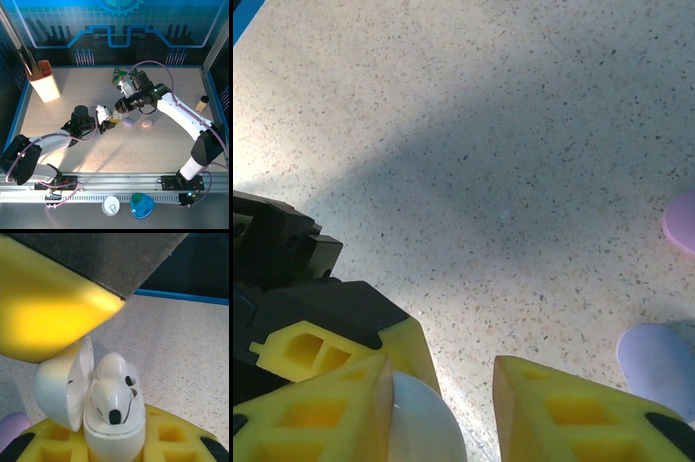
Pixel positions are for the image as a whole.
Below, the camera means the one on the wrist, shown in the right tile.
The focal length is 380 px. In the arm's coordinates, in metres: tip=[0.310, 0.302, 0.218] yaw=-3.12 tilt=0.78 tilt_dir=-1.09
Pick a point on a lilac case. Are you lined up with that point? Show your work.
Lilac case: at (661, 370)
Going straight down, the gripper lands at: (554, 337)
Error right in the image ≈ 0.065 m
Error up in the image ≈ -0.017 m
Image right, in the arm's axes = (cos(yaw), sin(yaw)) = (cos(-3.12), sin(-3.12)) = (-1.000, -0.022)
Image up, in the arm's axes = (-sin(yaw), cos(yaw)) = (0.022, -1.000)
Move = error right × image right + error up × image up = 0.065 × (-1.000, -0.022) + (-0.017) × (0.022, -1.000) = (-0.065, 0.016) m
Target = tip + move = (0.310, 0.302) + (-0.065, 0.016) = (0.245, 0.318) m
Distance to move = √((-0.065)² + 0.016²) = 0.067 m
Lined up (within 0.02 m)? 0.067 ≥ 0.02, so no
